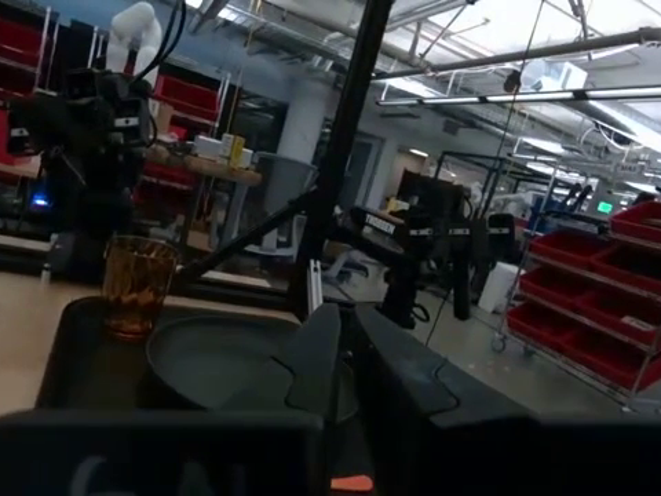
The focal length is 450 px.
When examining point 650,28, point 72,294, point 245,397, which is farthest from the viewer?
point 650,28

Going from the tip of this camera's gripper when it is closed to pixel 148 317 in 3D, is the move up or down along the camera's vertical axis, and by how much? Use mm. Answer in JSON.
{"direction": "down", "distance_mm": 69}

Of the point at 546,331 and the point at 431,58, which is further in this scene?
the point at 431,58

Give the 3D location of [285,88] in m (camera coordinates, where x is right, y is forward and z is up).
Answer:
(-0.512, 5.027, 1.795)

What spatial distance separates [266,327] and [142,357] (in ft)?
0.641

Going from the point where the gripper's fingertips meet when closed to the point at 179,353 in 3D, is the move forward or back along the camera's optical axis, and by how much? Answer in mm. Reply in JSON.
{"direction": "forward", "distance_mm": 413}

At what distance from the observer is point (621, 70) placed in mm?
4430

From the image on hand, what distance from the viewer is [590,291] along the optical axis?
2.754 meters

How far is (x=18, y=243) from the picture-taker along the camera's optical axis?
0.717 m

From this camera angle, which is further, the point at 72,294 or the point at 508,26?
the point at 508,26

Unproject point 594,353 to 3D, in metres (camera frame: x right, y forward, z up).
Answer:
(1.482, 2.552, -0.595)

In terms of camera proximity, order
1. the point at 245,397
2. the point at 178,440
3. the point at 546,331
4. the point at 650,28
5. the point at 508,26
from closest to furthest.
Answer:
the point at 178,440
the point at 245,397
the point at 546,331
the point at 650,28
the point at 508,26

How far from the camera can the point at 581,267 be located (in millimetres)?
2750

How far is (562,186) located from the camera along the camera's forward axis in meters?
4.626

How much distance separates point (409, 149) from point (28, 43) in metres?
3.749

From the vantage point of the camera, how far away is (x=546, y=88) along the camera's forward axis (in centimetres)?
475.0

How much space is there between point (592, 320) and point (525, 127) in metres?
3.093

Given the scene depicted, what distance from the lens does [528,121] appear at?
504.3 cm

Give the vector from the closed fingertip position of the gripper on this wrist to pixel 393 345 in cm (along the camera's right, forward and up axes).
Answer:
(0.6, -2.7, 0.2)

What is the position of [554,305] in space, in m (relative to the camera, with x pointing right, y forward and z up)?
(1.373, 2.788, -0.353)

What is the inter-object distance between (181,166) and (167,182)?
1152mm

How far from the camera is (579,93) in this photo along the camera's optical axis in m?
4.664

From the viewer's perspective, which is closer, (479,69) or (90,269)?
(90,269)

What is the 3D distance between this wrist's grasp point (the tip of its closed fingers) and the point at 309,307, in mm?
652

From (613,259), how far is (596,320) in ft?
1.318

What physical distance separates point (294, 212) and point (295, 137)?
4.554 m

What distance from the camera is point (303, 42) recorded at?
4.842 m
